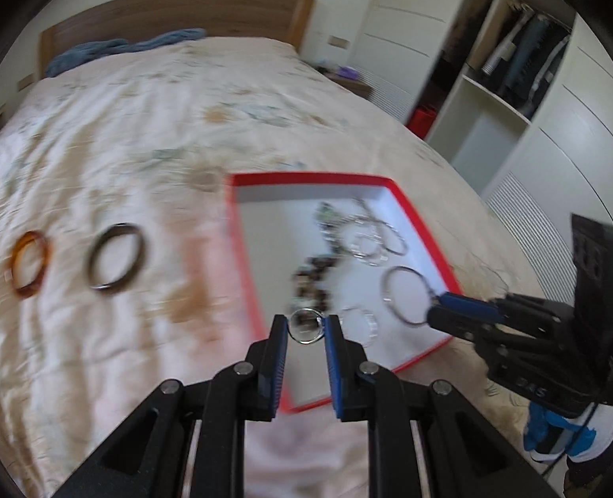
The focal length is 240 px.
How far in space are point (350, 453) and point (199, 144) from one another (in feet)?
1.287

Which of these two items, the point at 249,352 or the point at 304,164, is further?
the point at 304,164

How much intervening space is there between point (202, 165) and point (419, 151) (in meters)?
0.444

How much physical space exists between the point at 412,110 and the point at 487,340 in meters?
1.602

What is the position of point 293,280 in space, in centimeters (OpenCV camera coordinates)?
(-1.2, 2.7, 21.0)

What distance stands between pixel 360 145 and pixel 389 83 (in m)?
1.412

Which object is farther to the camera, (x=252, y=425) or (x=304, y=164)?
(x=304, y=164)

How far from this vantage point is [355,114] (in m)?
0.532

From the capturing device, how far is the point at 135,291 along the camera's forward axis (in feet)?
0.552

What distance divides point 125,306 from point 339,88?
879 millimetres

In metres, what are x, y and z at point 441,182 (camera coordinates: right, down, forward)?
(0.254, -0.127, 0.396)

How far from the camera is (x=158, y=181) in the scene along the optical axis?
23.6cm

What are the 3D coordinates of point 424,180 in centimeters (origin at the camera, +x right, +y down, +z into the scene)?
(20.6, -12.2, 38.0)

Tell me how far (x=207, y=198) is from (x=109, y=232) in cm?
11.5

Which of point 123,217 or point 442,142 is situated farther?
point 442,142

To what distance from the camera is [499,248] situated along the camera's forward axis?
333mm

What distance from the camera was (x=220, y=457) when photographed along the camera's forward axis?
3.9cm

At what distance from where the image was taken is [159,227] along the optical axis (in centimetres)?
20.1

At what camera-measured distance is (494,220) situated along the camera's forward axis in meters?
0.389

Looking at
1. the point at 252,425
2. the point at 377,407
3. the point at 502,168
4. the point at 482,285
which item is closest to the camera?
the point at 377,407

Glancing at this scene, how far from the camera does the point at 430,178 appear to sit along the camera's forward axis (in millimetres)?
392

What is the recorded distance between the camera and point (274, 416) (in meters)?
0.065

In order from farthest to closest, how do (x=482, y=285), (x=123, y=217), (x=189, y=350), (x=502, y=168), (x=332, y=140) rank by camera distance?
(x=502, y=168) → (x=332, y=140) → (x=482, y=285) → (x=123, y=217) → (x=189, y=350)
